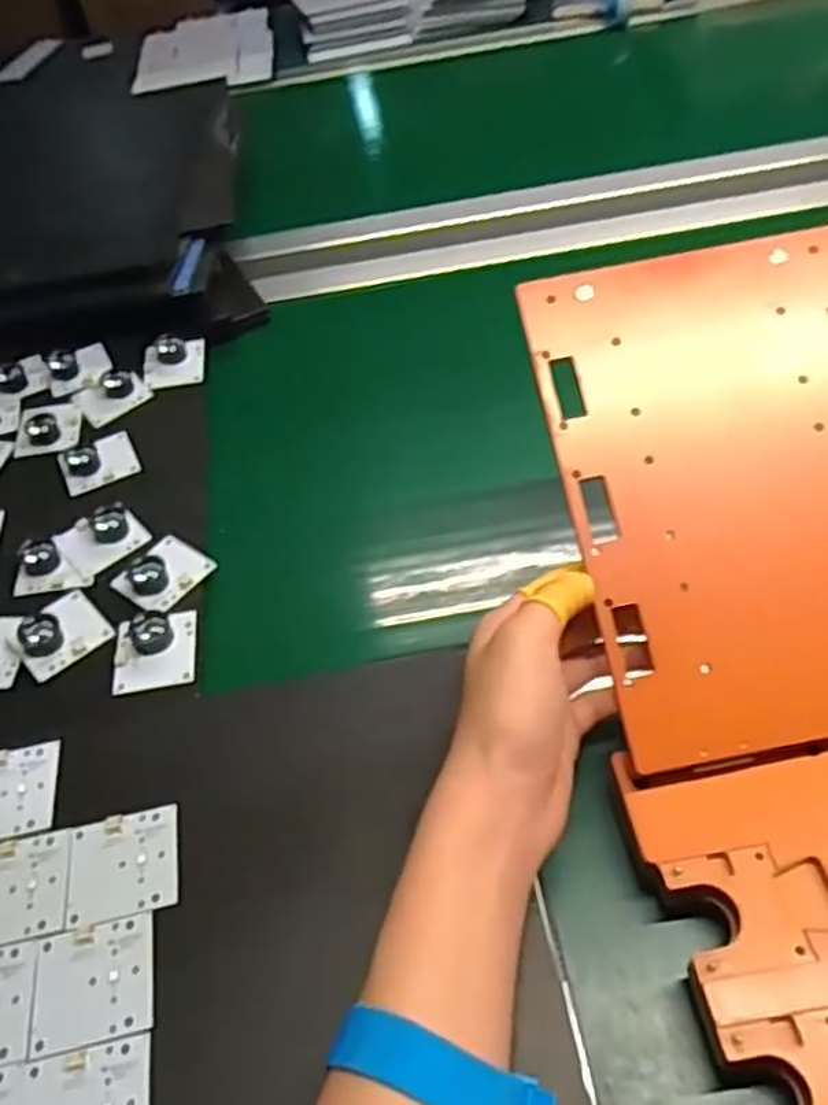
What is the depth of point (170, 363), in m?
0.61
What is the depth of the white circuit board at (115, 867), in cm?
35.0
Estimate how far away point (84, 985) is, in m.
0.32
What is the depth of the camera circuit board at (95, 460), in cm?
56.2
